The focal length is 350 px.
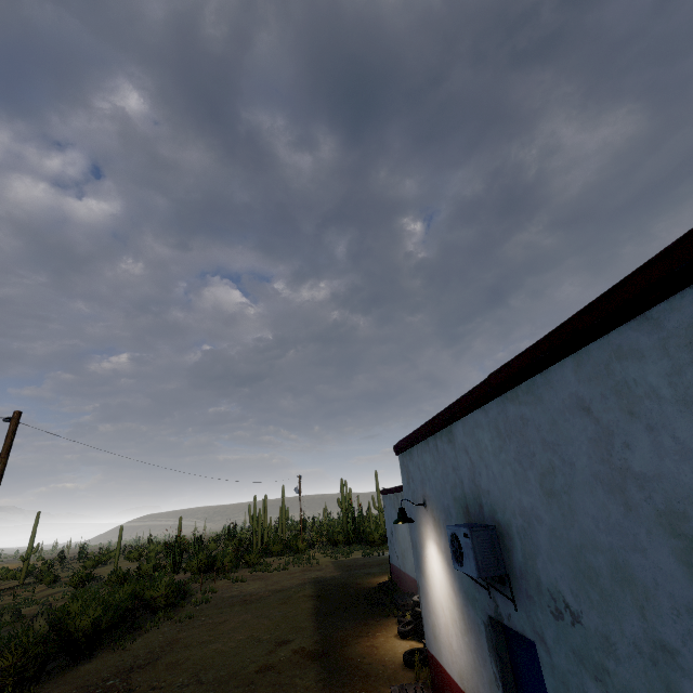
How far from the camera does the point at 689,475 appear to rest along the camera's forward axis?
2.20 meters

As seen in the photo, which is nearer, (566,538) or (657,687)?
(657,687)

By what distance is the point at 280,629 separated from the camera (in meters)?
12.2

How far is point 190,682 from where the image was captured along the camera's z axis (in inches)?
347

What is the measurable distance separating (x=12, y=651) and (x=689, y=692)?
53.4ft

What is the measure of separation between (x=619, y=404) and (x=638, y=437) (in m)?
0.26

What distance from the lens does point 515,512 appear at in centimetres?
406

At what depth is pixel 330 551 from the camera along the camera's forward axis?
3784 cm

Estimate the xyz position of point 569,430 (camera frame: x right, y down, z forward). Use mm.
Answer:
(2051, 773, 3193)

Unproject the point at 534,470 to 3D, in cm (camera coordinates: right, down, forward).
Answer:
(201, 133, 370)

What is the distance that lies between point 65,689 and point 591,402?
15.2m

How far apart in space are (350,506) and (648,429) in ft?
152

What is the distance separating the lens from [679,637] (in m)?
2.30

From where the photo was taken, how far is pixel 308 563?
30469 millimetres

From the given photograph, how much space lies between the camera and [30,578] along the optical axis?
57.3 meters

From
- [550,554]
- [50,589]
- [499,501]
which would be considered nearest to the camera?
[550,554]

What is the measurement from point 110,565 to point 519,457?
8186 centimetres

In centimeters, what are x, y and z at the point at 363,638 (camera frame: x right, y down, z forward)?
(51, 894, 1062)

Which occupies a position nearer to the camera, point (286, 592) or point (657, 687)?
point (657, 687)

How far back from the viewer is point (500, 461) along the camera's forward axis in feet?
14.2

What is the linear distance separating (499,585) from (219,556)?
95.8ft

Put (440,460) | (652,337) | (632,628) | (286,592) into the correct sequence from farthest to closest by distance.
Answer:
(286,592)
(440,460)
(632,628)
(652,337)

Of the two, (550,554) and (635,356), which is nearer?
(635,356)
